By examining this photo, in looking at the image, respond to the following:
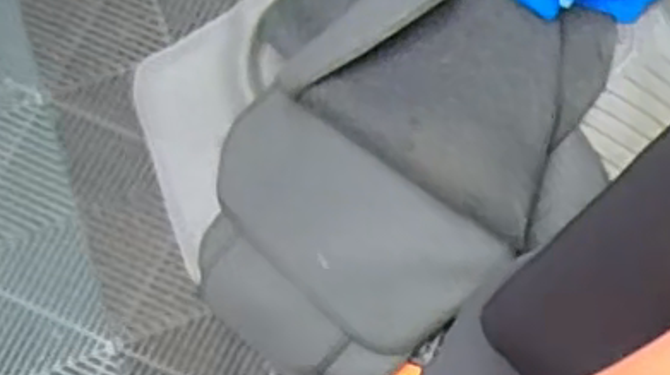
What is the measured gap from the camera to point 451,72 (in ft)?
4.480

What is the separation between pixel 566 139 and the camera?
1.314 m

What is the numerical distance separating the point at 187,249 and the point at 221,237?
50 millimetres

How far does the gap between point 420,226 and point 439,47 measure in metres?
0.264

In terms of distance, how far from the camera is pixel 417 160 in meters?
1.312

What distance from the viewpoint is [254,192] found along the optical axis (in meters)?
1.404

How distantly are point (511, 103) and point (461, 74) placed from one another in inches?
3.26

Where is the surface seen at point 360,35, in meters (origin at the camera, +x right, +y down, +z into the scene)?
(0.038, -0.211, 1.366)

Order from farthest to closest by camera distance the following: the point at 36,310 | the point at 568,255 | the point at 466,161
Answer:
1. the point at 36,310
2. the point at 466,161
3. the point at 568,255

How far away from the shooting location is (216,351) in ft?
4.530

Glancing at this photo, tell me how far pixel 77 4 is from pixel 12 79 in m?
0.150

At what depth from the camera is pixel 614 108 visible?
132.3 cm

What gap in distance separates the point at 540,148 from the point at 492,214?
11.8 centimetres

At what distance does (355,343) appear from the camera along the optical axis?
1336 mm

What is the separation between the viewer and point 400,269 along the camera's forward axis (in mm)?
1317

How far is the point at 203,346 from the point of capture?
4.538 ft

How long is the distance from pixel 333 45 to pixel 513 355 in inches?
21.20

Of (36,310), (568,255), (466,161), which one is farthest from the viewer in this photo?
(36,310)

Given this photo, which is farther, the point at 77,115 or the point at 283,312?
the point at 77,115

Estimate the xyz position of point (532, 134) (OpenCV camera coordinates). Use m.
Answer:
(0.267, -0.073, 1.304)

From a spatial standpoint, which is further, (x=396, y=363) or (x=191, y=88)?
(x=191, y=88)

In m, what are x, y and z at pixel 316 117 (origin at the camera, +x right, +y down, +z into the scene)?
(-0.023, -0.096, 1.361)

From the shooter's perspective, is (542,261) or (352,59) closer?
(542,261)
